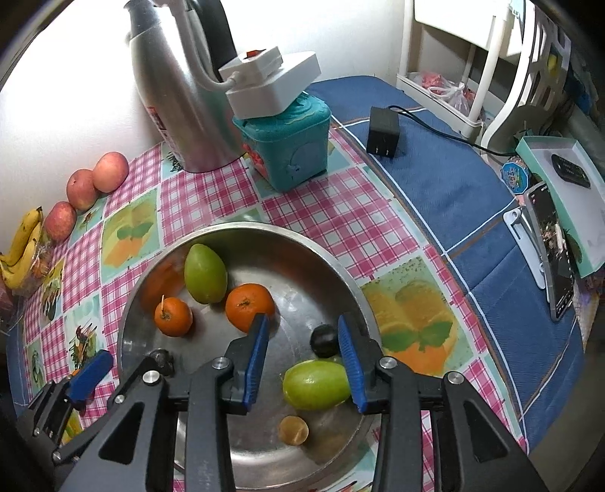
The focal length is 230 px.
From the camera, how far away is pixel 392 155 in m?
0.255

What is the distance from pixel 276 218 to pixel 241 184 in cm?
6.9

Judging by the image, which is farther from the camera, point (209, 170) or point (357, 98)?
point (357, 98)

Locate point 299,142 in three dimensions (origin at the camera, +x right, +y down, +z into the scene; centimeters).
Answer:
(-0.2, -10.7, 19.2)

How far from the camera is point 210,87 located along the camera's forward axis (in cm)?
11.4

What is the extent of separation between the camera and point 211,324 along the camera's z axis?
0.198 m

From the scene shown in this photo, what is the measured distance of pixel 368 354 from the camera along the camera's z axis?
0.082m

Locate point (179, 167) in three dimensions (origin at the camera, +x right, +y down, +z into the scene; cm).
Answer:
(-18.5, -14.1, 29.7)

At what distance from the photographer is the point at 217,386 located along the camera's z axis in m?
0.063

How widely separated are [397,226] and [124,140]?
0.469 m

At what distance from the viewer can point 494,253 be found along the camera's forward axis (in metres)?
0.197

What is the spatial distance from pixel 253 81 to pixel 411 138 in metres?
0.244

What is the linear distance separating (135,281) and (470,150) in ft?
1.654

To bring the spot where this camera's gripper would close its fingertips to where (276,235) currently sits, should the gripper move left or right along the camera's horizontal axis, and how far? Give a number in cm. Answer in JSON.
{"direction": "left", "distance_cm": 2.1}

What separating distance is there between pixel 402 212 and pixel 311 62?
0.188 metres

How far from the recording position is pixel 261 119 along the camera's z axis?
0.583ft

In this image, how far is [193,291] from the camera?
0.183m

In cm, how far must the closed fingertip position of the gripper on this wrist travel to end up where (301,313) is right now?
6.5

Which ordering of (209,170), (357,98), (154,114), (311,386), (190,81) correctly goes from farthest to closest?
(357,98) > (209,170) > (154,114) > (190,81) > (311,386)

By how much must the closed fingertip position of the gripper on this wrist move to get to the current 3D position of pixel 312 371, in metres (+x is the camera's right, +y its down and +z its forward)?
(0.006, 0.040, 0.017)

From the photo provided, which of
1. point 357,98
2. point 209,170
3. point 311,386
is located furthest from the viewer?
point 357,98

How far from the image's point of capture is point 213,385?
63 mm

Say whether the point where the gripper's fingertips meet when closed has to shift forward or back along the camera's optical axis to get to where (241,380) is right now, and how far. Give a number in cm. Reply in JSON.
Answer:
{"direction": "back", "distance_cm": 6.1}

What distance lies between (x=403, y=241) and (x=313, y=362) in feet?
0.468

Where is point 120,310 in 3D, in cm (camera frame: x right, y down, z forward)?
(-21.6, 6.0, 21.0)

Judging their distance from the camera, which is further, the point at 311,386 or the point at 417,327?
the point at 417,327

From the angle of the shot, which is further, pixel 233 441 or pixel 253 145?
pixel 253 145
